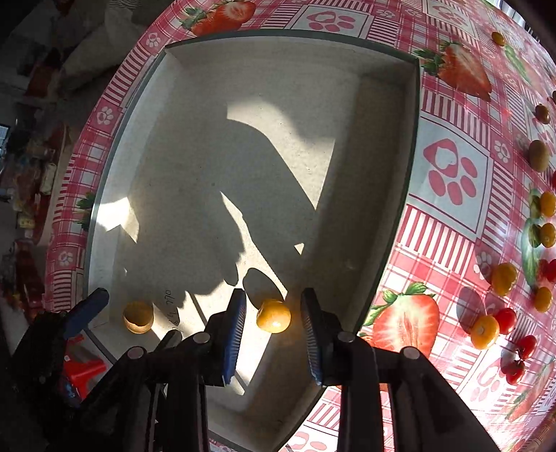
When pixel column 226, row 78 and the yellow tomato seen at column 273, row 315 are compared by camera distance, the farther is pixel column 226, row 78.
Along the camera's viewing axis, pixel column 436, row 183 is 11.6cm out.
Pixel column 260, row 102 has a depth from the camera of 14.7cm.
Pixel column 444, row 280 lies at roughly 11.1cm from the camera.
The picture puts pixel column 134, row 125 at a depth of 15.3cm.
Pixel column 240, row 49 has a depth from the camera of 13.7cm.
